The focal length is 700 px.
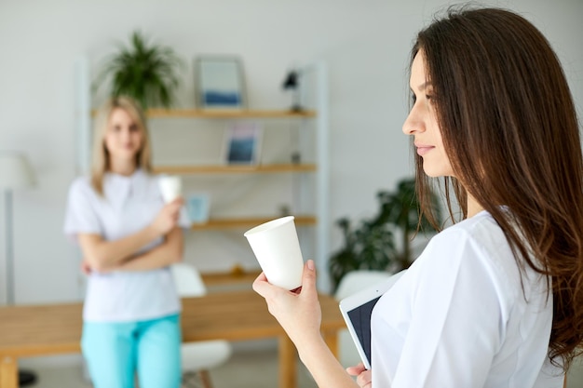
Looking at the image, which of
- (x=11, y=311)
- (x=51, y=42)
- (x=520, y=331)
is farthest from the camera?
(x=51, y=42)

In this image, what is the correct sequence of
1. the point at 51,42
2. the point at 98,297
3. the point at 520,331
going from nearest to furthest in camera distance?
the point at 520,331 → the point at 98,297 → the point at 51,42

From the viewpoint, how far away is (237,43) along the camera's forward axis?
16.9 ft

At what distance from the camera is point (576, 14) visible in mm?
5973

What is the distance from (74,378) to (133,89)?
1.98 m

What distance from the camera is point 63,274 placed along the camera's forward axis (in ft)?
16.4

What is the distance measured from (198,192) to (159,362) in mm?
2733

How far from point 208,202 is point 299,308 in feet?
12.9

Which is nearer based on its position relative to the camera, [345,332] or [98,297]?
[98,297]

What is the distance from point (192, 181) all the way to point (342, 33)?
1.62 metres

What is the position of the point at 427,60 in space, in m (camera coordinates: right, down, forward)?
(0.20, -0.19, 1.03)

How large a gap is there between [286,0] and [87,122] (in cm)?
174

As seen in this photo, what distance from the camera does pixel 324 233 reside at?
510 cm

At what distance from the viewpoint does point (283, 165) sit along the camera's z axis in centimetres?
501

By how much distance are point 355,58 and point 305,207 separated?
1221 millimetres

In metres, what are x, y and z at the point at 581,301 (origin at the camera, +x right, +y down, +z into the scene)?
(0.42, 0.15, 1.01)

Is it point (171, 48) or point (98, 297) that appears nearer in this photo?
point (98, 297)

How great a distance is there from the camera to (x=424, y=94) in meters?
1.05

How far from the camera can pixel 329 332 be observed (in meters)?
2.92

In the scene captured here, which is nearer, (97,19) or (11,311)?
(11,311)

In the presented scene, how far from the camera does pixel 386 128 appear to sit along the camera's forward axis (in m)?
5.54

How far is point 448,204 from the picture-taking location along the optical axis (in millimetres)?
1283

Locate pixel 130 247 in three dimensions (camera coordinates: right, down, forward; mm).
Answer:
(-591, 195, 2590)
